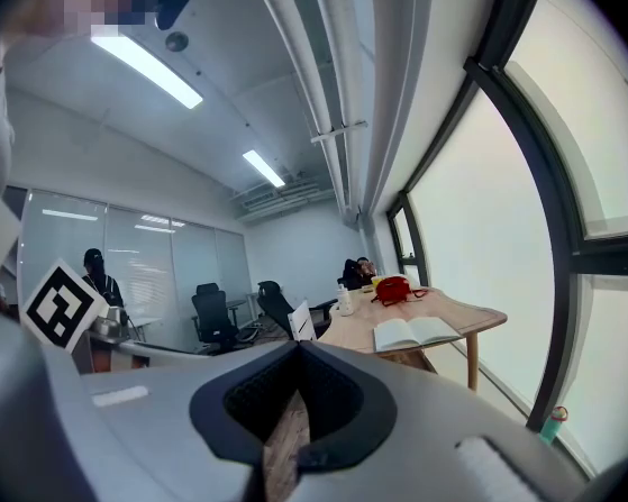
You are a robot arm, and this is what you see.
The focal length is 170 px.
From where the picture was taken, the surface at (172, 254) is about 2.25 m away.
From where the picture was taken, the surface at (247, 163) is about 3.05 m away.
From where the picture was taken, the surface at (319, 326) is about 1.15 m away.
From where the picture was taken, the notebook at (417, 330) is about 0.55 m away.
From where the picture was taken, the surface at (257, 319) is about 3.93 m away.
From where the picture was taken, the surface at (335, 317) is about 1.00 m away.
